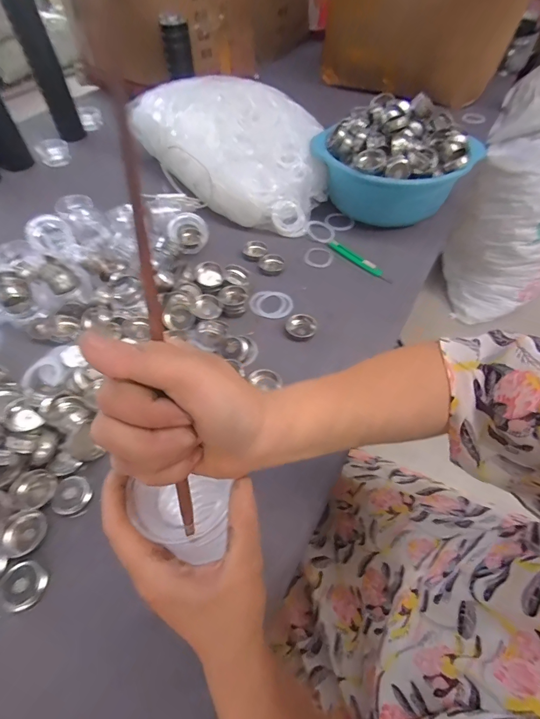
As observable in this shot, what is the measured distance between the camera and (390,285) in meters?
0.63

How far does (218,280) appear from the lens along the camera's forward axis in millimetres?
596

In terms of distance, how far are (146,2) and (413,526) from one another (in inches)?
49.22

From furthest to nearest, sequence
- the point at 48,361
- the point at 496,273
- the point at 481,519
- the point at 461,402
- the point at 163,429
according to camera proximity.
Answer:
the point at 496,273 > the point at 48,361 > the point at 481,519 > the point at 461,402 > the point at 163,429

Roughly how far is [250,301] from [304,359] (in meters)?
0.14

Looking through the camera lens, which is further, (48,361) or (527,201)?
(527,201)

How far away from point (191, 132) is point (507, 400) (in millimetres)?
730

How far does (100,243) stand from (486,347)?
2.199ft

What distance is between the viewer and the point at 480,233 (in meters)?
1.27

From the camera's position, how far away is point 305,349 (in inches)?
21.58

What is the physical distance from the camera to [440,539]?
1.278ft

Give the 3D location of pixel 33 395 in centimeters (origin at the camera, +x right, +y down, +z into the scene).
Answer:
(-29.6, 4.5, 44.3)

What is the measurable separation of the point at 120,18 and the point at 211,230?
0.72 m

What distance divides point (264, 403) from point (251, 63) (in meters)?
1.38

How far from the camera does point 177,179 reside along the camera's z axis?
76.2 centimetres

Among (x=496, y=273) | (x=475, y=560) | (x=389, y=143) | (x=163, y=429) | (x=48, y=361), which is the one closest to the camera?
(x=163, y=429)

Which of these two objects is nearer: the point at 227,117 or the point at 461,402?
the point at 461,402

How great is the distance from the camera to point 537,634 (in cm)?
21.3

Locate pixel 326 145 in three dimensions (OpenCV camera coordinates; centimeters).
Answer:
(10.6, -39.8, 66.1)

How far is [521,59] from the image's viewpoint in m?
1.24

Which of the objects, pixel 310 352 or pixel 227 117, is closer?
pixel 310 352

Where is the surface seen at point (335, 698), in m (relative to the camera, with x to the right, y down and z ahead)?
(0.072, 0.369, 0.386)

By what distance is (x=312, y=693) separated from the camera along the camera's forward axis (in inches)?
16.08
